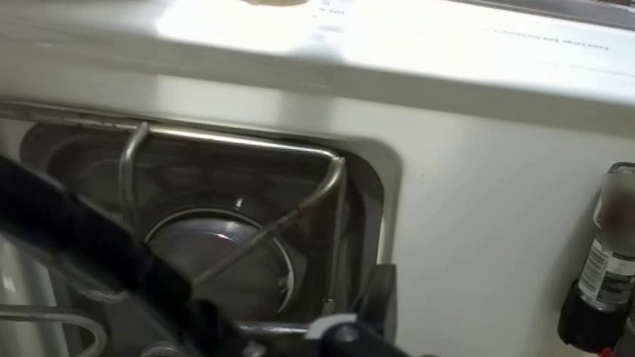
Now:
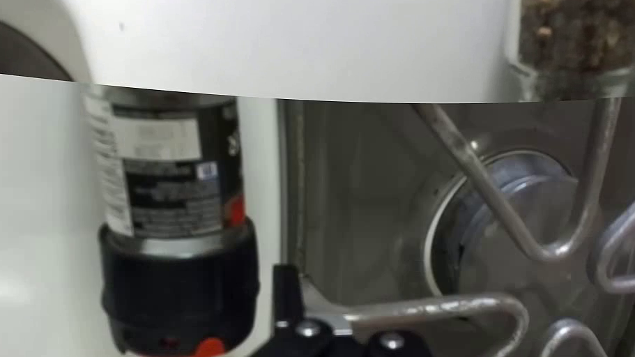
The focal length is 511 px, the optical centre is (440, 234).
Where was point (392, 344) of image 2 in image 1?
on the gripper
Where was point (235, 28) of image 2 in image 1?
[470, 184]
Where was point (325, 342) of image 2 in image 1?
on the gripper
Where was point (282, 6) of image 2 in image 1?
[494, 177]
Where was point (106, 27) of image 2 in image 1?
[414, 176]
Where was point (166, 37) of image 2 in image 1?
[438, 183]
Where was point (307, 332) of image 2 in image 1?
on the gripper
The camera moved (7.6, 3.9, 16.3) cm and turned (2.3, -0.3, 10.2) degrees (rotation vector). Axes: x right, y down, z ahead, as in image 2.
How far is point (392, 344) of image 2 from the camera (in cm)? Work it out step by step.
In image 1: it moves with the camera, so can't triangulate
Estimated depth ≈ 11.1 cm
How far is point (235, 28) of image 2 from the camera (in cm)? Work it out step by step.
In image 1: (470, 184)
Lens distortion: small
Corrected for the turn = (470, 184) rotated by (-2.3, 0.3, -10.2) degrees = (465, 200)
Parallax in x = 465 - 235 = 230 px
Pixels from centre = 465 - 440 = 25 px
Depth = (focal length * move right - pixels from centre * move ahead) / parallax = (511 * 7.6 - 25 * 16.3) / 230 = (3883.6 - 407.5) / 230 = 3476.1 / 230 = 15.1 cm
